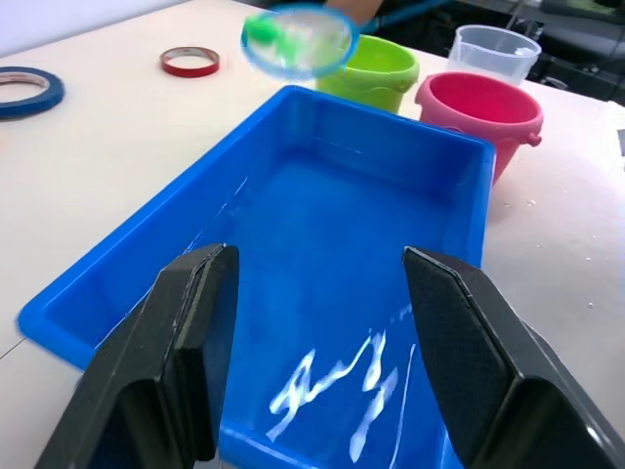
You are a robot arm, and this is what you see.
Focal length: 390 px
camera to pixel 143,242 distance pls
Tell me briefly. The camera is 7.6 in from pixel 143,242.
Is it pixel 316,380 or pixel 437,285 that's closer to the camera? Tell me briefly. Pixel 437,285 is nearer.
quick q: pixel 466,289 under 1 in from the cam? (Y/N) N
